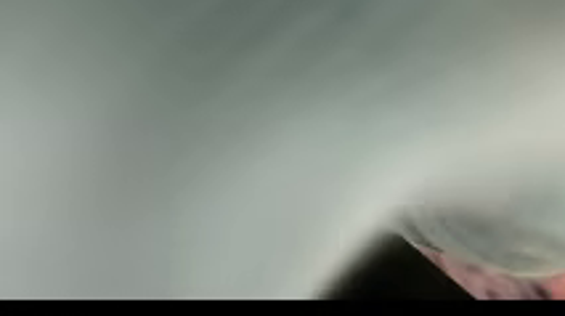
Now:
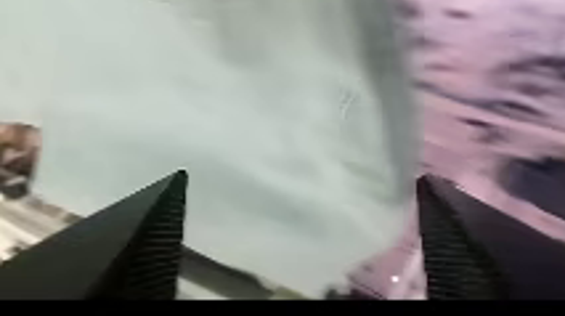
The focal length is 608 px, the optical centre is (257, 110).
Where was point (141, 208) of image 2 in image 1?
on the gripper
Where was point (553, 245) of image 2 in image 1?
on the gripper
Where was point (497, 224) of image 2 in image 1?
on the gripper
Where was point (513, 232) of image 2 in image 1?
on the gripper
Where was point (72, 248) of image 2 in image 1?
on the gripper
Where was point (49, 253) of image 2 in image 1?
on the gripper
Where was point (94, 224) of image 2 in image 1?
on the gripper
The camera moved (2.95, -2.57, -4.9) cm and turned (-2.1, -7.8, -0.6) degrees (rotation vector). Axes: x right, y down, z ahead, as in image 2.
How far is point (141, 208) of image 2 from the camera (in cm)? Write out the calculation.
Match in image 1: it moves with the camera, so can't triangulate
Depth by eye ≈ 14.7 cm
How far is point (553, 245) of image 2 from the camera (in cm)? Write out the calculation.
Match in image 1: it moves with the camera, so can't triangulate
Depth by eye ≈ 12.5 cm
